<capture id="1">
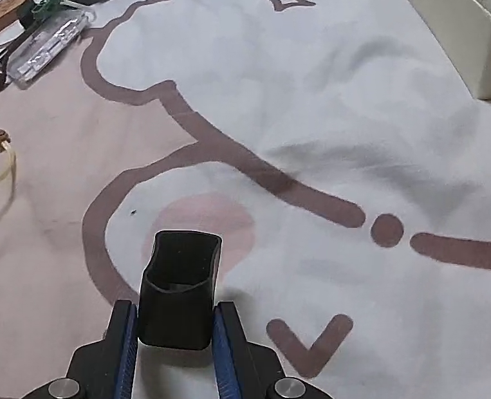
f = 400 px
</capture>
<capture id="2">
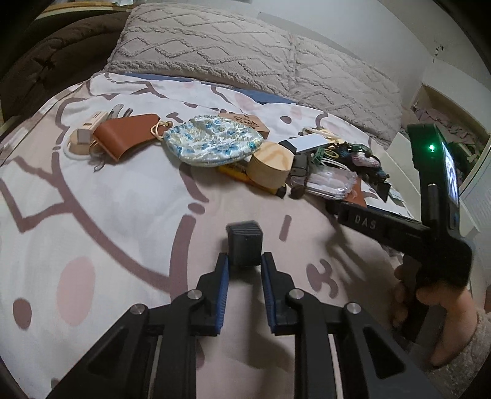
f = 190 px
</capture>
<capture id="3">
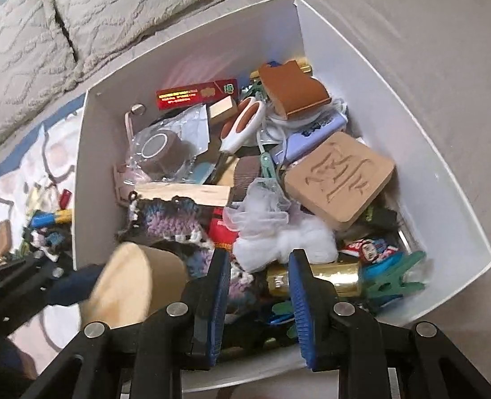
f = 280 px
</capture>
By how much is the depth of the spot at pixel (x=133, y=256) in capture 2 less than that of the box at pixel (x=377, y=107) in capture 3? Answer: 78 millimetres.
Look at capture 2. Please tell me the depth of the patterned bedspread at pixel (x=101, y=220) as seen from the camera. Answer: About 113 millimetres.
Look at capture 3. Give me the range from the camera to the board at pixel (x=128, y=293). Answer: About 110 millimetres.
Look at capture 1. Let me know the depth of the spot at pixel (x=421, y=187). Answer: About 144 millimetres.
